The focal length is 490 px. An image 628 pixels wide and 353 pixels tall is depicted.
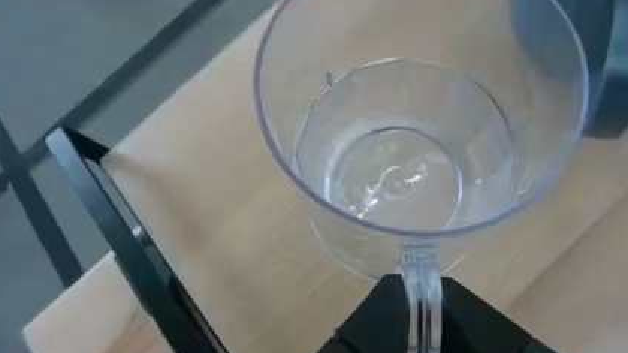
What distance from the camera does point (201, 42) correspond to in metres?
1.644

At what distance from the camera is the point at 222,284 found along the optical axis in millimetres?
228

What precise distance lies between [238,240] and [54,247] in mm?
1541

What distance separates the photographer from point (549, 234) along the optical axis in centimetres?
18.8

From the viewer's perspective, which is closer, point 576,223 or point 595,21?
point 595,21

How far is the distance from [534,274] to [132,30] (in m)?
1.799

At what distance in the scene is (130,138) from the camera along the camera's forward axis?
27.0 cm

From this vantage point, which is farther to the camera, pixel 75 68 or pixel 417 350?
pixel 75 68

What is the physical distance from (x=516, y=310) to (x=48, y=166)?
5.543 ft

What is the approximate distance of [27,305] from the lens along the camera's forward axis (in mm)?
1527

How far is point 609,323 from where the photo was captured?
11.49 inches

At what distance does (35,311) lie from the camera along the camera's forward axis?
151.1 cm

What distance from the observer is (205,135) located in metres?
0.257

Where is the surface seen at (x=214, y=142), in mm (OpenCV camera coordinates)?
(-49, -16, 254)

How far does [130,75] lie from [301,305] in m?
1.636

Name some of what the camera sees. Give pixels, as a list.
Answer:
- small clear glass cup (416, 117)

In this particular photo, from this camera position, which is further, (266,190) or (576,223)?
(266,190)

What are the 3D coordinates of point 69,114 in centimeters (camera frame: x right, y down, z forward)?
(-80.2, -20.1, 172.5)
